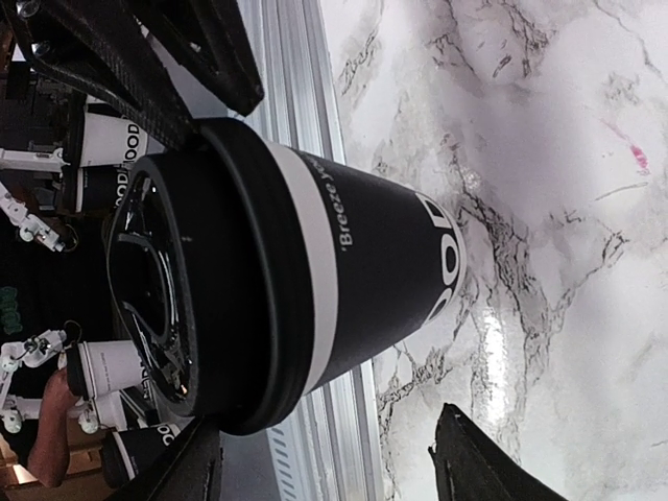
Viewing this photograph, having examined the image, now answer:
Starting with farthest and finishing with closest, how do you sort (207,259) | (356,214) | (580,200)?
(580,200), (356,214), (207,259)

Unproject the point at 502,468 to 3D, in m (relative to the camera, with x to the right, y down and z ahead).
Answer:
(0.037, 0.046, 0.060)

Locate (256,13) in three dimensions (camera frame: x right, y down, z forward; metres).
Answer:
(-0.060, -0.204, 0.263)

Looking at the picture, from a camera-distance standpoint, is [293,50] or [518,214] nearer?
[518,214]

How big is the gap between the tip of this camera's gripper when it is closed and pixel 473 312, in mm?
89

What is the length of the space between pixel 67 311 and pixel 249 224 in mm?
884

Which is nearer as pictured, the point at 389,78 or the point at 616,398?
the point at 616,398

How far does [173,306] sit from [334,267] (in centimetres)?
3.7

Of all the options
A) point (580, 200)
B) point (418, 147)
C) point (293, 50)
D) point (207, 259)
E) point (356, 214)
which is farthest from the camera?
point (293, 50)

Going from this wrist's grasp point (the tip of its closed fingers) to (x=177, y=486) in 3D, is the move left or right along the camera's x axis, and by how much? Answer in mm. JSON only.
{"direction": "left", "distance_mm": 33}

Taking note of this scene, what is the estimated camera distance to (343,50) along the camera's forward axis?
0.196 m

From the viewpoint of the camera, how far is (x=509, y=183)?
0.135 metres

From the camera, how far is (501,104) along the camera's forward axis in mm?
134

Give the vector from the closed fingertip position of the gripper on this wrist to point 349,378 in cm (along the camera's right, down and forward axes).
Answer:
(1.3, 2.7, 11.6)

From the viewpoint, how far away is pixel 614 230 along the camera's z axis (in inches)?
4.11

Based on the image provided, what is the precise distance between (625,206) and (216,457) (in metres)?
0.161

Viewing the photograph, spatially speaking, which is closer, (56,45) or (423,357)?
(56,45)

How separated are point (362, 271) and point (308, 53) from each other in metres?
0.195

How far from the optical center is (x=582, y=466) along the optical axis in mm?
108

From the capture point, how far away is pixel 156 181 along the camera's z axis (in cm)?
7.2

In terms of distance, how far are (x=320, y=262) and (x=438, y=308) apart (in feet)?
0.267

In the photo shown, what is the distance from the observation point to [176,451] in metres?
0.069

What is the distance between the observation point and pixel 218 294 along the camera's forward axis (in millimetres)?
64

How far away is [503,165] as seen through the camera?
0.448ft

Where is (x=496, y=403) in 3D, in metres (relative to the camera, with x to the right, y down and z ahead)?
(0.077, 0.070, 0.141)

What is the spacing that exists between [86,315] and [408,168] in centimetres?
86.9

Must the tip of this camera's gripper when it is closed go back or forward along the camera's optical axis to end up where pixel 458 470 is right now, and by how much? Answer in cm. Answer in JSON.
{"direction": "back", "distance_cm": 1.8}
